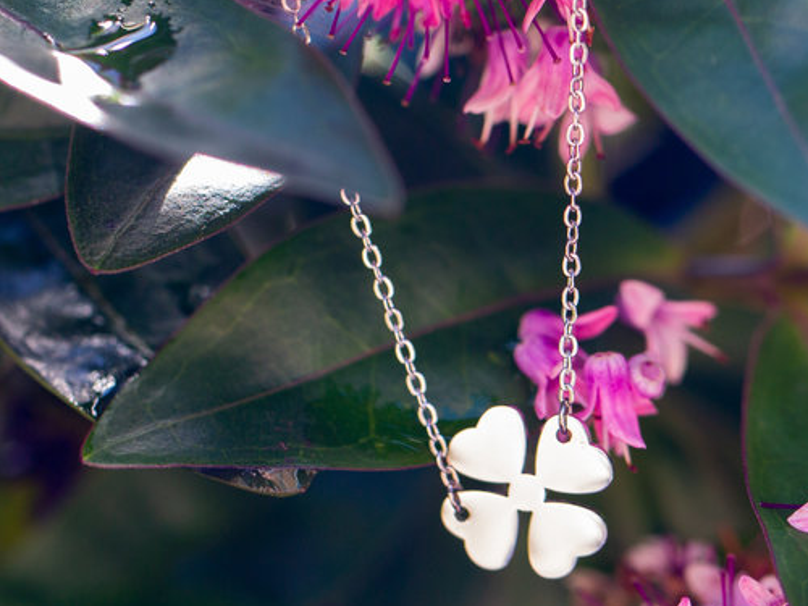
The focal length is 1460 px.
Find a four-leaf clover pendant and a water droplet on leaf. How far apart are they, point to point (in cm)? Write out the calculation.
Four-leaf clover pendant: at (527, 493), depth ≈ 11.5 cm
Water droplet on leaf: at (126, 47), depth ≈ 10.3 cm
Gap in the image plane ≈ 4.3 cm
Depth gap = 11.5 - 10.3 = 1.2 cm
Straight-line distance = √(gap in the image plane² + depth gap²) = √(4.3² + 1.2²) = 4.5 cm
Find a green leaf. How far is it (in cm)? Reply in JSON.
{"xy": [341, 351], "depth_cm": 11.5}
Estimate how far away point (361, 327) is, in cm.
11.6
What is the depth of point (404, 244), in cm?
12.3
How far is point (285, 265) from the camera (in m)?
0.116
